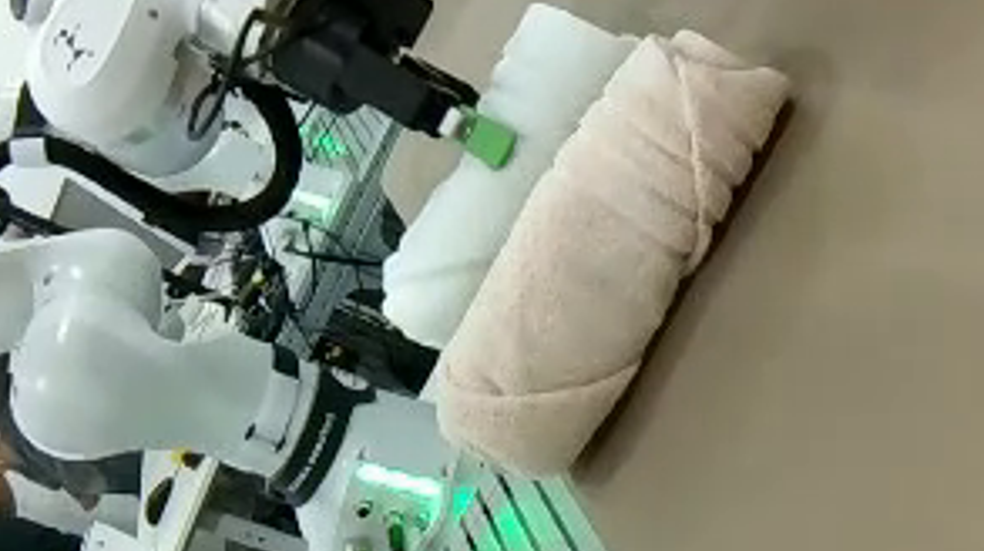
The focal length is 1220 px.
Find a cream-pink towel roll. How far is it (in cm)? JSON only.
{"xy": [616, 223], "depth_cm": 53.4}
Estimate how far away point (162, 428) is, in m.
0.973
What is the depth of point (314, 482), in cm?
105.3
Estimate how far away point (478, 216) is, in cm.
68.6
